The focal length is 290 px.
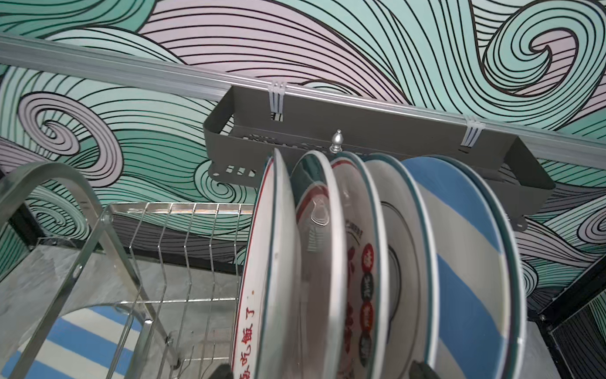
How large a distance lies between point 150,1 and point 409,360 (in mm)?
473

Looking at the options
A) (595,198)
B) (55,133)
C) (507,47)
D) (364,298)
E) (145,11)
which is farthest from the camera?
(55,133)

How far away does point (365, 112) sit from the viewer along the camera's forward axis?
1.334 ft

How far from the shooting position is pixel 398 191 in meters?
0.164

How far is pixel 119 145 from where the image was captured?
21.61 inches

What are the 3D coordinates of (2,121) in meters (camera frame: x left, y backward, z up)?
(0.513, -0.547, 0.106)

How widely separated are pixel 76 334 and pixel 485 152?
729 millimetres

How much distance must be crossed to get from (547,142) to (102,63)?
631 mm

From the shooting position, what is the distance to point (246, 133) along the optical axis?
17.38 inches

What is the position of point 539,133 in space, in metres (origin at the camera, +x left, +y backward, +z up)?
(-0.335, -0.402, 0.074)

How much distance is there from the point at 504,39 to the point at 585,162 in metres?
0.213

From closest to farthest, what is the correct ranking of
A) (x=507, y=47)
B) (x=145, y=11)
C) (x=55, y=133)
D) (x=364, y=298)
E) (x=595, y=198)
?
1. (x=364, y=298)
2. (x=507, y=47)
3. (x=145, y=11)
4. (x=595, y=198)
5. (x=55, y=133)

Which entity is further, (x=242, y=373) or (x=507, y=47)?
(x=507, y=47)

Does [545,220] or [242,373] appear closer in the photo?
[242,373]

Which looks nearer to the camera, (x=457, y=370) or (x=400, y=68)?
(x=457, y=370)

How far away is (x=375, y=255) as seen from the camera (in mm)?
130

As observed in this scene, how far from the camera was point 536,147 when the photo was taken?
0.402 m

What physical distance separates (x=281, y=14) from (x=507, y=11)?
0.899ft

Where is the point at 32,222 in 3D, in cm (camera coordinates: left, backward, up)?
(59.2, -68.3, -7.1)

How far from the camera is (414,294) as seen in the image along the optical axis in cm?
13.8

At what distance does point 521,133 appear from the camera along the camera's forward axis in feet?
1.303

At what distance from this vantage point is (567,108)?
0.398 m

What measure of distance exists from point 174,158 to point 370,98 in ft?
1.171
